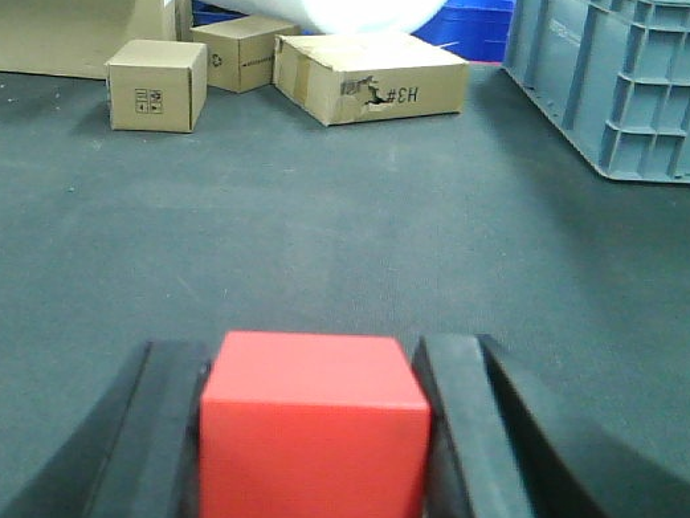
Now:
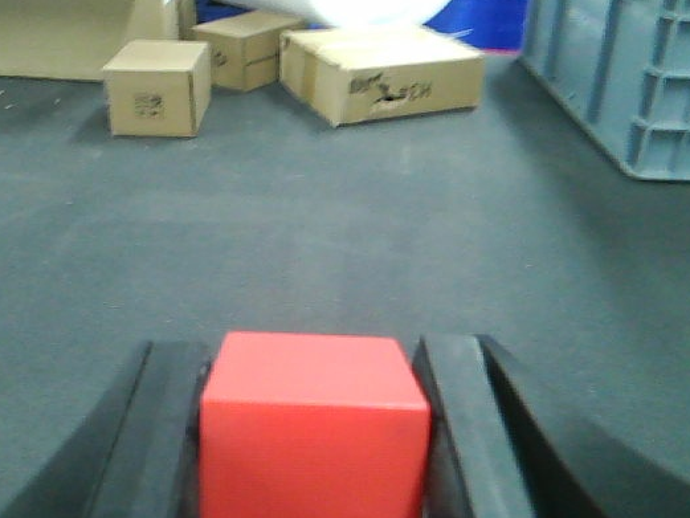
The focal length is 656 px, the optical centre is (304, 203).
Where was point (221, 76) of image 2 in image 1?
[217, 76]
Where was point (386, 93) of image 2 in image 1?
[375, 96]
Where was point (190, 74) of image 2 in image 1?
[189, 71]
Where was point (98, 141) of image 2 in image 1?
[99, 133]
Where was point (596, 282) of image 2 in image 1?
[567, 270]
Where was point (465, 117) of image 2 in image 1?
[450, 120]
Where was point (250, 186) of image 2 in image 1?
[245, 177]
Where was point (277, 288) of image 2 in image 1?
[270, 268]
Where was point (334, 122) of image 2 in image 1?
[325, 122]
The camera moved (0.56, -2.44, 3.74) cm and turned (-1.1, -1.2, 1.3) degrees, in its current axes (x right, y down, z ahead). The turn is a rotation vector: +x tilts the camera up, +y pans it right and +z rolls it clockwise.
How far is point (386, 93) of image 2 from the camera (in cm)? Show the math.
In image 1: (375, 96)
Lens distortion: small
Corrected for the turn = (375, 96) rotated by (1.1, 1.2, -1.3) degrees = (387, 81)
Parallax in y = 81 - 93 = -12 px
Pixels from centre = 81 - 203 = -122 px
Depth = (focal length * move down - pixels from centre * move ahead) / parallax = (656 * (-2.44) - (-122) * 3.74) / (-12) = (-1600.64 - (-456.28)) / (-12) = -1144.36 / (-12) = 95.4 cm
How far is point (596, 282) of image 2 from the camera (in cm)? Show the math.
In image 1: (567, 270)
Lens distortion: small
Corrected for the turn = (567, 270) rotated by (1.1, 1.2, -1.3) degrees = (584, 252)
Parallax in y = 252 - 282 = -30 px
Pixels from centre = 252 - 203 = 49 px
Depth = (focal length * move down - pixels from centre * move ahead) / parallax = (656 * (-2.44) - 49 * 3.74) / (-30) = (-1600.64 - 183.26) / (-30) = -1783.9 / (-30) = 59.5 cm
